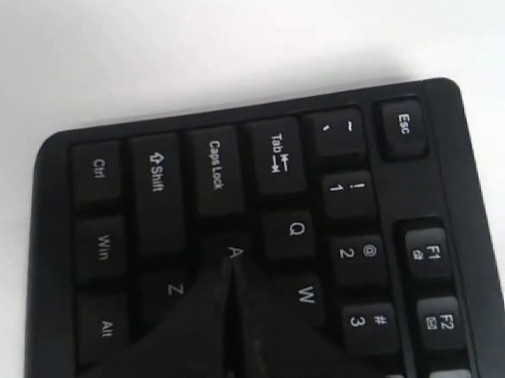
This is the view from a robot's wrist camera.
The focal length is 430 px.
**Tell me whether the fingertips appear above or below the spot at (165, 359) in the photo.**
above

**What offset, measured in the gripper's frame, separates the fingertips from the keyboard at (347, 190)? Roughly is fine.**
0.03 meters to the right / 0.03 meters up / 0.02 meters forward

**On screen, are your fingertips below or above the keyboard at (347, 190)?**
below

